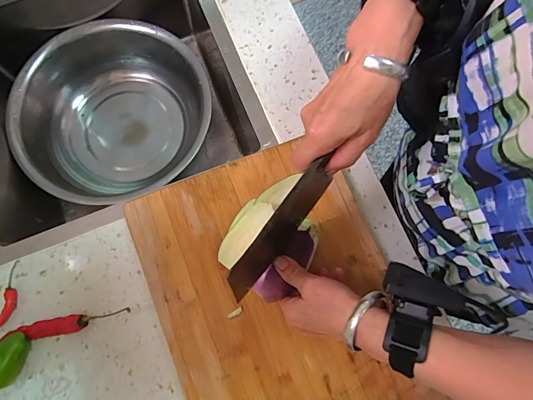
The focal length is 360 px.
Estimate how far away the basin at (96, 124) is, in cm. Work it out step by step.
Edge pixels: (5, 113), (212, 113)
Real size ≈ 38.1 cm
Size in the image = 212 - 5 = 207 px
Distance = focal length × real size / size in the image = 360 × 38.1 / 207 = 66.3 cm
